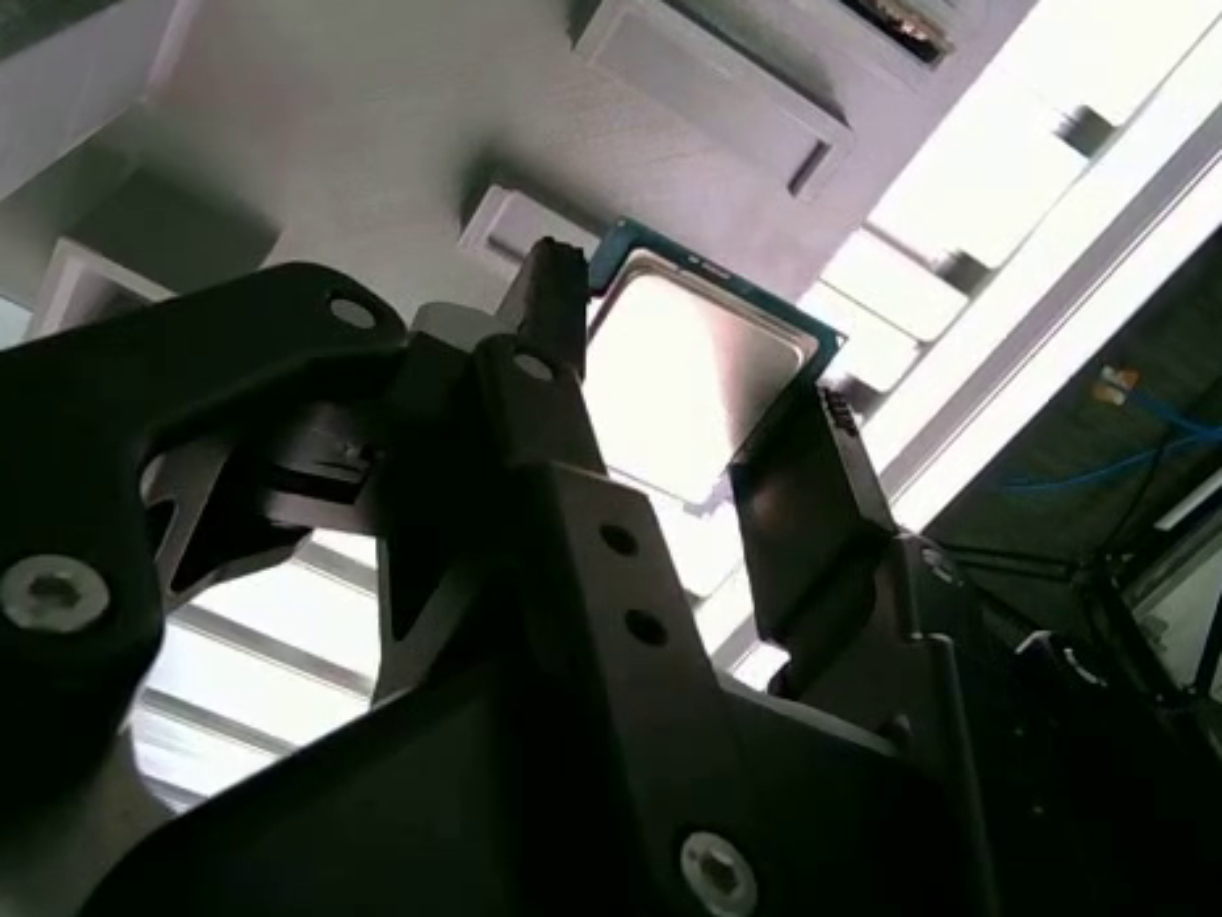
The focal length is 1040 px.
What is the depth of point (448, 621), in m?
0.096
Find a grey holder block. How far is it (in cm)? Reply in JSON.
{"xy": [639, 40], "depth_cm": 19.7}
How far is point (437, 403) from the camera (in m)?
0.113
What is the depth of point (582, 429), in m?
0.107
